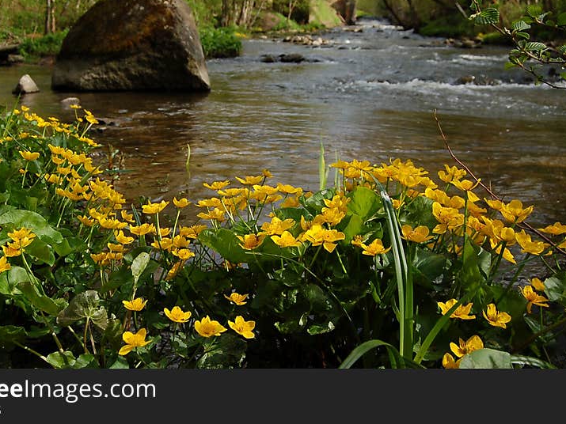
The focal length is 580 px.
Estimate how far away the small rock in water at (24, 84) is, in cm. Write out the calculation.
Edges: (12, 90), (39, 90)
Real size ≈ 33.8 cm
Size in pixels = 39 - 12 = 27 px
Distance = focal length · real size / size in pixels = 580 · 33.8 / 27 = 726.1 cm
